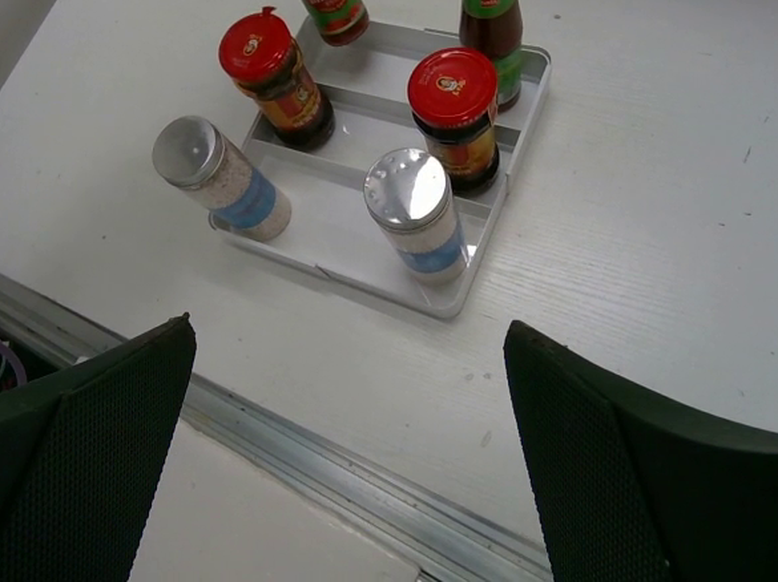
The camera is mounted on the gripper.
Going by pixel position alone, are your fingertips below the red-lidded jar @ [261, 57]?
Yes.
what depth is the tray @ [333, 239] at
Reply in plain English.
The tray @ [333, 239] lies at roughly 521 mm from the camera.
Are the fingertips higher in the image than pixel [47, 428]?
Yes.
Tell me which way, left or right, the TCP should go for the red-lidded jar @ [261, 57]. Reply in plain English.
From the hand's current position, the red-lidded jar @ [261, 57] is to the left.
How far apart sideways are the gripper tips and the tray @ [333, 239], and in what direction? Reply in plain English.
I need to move sideways to line up with the tray @ [333, 239], and the move is 32 mm left.
